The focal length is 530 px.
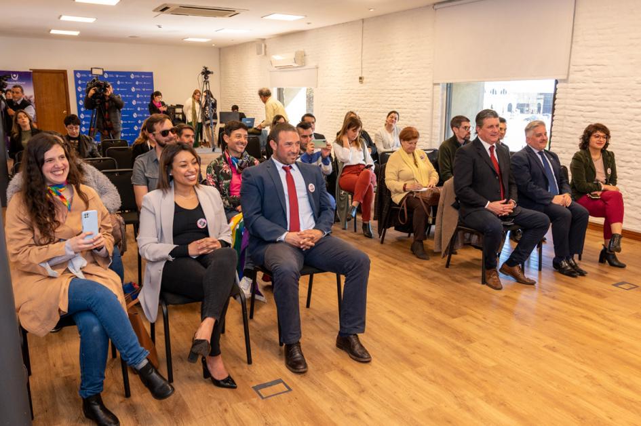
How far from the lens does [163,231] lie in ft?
9.71

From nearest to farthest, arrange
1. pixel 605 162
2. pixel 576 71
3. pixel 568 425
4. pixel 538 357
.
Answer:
pixel 568 425
pixel 538 357
pixel 605 162
pixel 576 71

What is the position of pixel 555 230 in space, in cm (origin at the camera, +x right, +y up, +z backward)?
(205, -16, -463)

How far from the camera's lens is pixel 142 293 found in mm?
2863

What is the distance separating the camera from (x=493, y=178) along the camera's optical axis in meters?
4.44

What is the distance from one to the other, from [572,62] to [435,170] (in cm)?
250

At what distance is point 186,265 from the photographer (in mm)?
2855

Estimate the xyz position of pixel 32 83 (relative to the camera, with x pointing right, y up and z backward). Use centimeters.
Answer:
(-778, 349, -1435)

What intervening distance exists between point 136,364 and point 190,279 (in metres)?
0.49

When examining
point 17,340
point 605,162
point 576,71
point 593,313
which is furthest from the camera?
point 576,71

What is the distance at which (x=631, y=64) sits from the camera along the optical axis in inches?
230

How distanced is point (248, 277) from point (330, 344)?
82 centimetres

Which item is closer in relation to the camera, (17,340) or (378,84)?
(17,340)

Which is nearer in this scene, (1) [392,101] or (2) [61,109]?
(1) [392,101]

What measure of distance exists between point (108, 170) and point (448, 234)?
2988 mm

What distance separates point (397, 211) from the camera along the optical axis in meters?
5.48

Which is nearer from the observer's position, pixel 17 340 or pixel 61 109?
pixel 17 340

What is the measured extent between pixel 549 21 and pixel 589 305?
413 cm

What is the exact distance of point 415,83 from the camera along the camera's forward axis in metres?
8.88

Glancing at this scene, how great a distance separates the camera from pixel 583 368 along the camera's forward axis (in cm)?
305

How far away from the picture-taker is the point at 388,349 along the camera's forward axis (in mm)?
3277

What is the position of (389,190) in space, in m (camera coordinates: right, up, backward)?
(0.71, 0.23, -5.45)

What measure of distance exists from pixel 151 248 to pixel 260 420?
1.07 m
